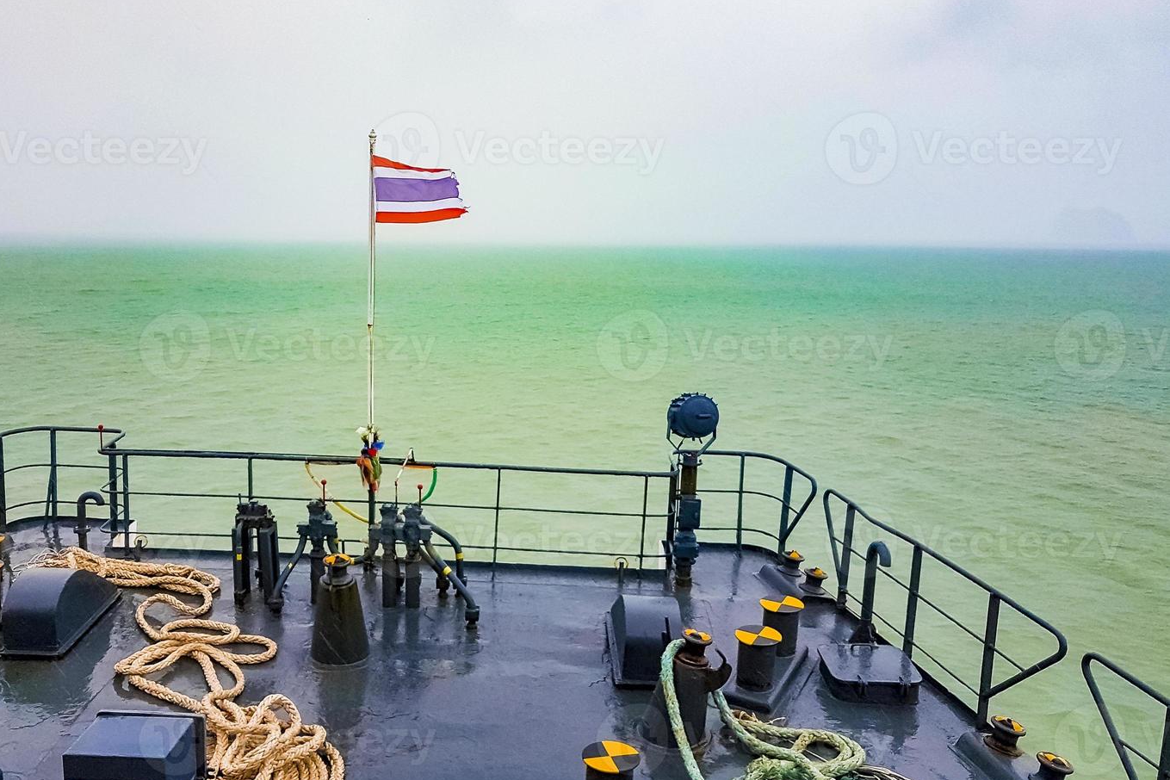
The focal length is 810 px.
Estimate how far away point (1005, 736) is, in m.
4.812
